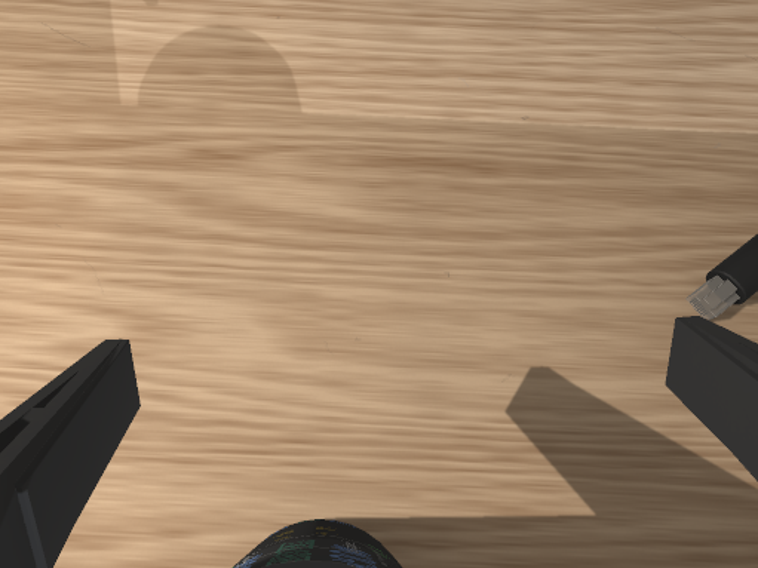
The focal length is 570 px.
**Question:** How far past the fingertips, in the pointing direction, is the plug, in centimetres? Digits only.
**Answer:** 11.5

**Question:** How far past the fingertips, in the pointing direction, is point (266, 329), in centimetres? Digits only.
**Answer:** 11.3

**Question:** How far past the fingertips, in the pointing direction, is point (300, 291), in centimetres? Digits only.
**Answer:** 12.4

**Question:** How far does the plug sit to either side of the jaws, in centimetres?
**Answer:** right by 14.6

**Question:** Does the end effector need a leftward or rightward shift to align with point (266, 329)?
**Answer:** left

